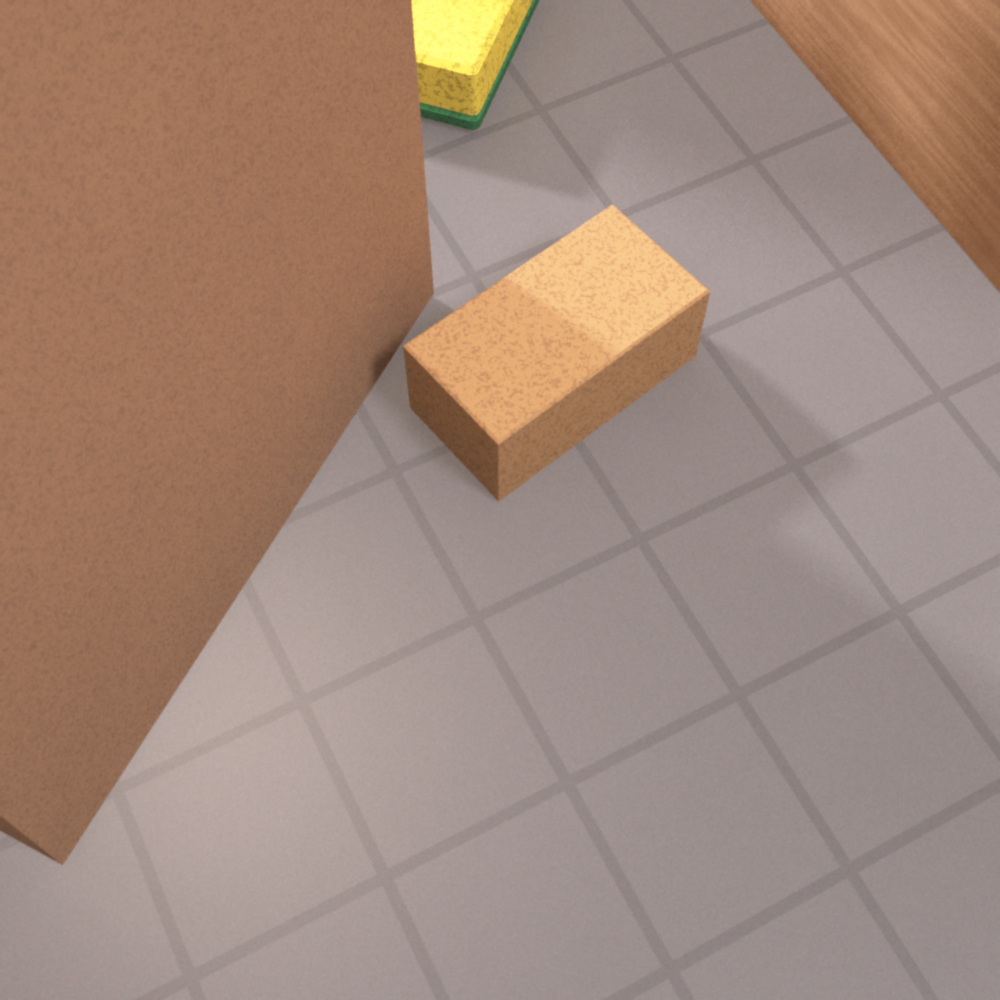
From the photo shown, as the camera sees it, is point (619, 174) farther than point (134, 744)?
Yes

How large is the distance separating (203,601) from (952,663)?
20.3 cm

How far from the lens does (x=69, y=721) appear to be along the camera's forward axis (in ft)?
1.027

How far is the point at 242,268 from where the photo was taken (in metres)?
0.300

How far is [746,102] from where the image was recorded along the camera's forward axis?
46.6 cm

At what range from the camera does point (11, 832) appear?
33.1cm

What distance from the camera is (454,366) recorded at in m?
0.374

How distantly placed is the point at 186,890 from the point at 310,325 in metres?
0.147

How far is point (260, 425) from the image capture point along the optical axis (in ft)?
1.129

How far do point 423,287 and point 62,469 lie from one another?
17.3 centimetres

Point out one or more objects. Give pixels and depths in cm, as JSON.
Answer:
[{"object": "box", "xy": [554, 350], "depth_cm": 37.7}]

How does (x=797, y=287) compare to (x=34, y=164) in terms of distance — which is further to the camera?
(x=797, y=287)

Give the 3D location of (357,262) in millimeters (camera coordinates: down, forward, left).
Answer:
(-63, 359, 38)

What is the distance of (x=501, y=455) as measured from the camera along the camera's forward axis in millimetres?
370

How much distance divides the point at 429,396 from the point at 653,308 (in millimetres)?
68

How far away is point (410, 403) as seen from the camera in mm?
405

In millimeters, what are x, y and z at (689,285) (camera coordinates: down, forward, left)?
(-61, 387, -54)

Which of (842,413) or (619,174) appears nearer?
(842,413)
